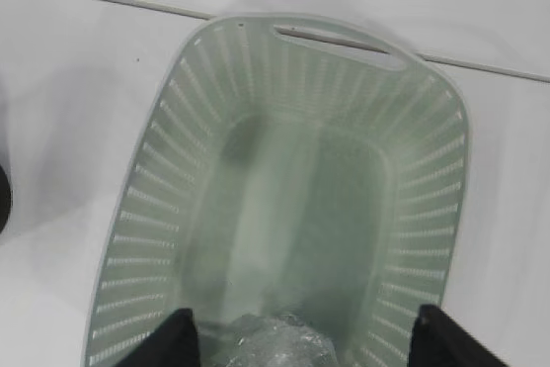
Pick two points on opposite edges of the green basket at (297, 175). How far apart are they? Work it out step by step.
Actual span: about 15.9 cm
Opposite edges: (122, 194), (444, 285)
Span in pixels = sqrt((444 - 122)^2 + (285 - 194)^2) = 335 px
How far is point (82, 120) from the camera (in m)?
0.318
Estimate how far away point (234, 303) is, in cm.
31.0
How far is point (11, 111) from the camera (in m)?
0.315
